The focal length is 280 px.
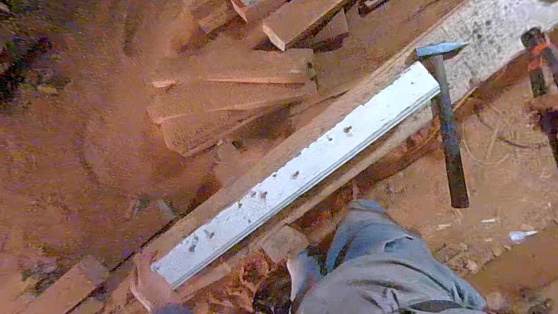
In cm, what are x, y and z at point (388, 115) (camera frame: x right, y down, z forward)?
(17.4, -6.6, 44.4)

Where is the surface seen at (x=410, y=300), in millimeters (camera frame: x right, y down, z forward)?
(162, 175, 343)

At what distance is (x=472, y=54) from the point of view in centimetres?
52.1

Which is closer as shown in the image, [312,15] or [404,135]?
[404,135]

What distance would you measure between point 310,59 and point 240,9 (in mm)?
296

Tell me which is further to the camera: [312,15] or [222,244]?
[312,15]

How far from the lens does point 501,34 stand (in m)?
0.51

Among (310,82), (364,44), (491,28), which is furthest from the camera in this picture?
(364,44)

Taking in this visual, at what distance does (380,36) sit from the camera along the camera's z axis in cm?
110.8

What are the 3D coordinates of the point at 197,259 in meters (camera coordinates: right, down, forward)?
(-0.139, 0.174, 0.476)

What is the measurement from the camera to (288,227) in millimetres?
577

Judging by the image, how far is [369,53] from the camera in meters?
1.11

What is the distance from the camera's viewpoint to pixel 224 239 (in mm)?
471

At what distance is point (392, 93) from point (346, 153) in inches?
4.63

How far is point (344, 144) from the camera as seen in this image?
1.479 ft

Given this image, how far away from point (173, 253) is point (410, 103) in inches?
18.20

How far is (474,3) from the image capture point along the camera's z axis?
0.52 m

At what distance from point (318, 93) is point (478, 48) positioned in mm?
551

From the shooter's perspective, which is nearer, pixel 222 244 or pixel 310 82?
pixel 222 244

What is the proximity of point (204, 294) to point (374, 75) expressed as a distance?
54.0 cm

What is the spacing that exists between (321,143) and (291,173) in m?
0.07

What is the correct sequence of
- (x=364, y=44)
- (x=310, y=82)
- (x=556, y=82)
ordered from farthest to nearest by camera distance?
(x=364, y=44)
(x=310, y=82)
(x=556, y=82)

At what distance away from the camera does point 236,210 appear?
46.6cm
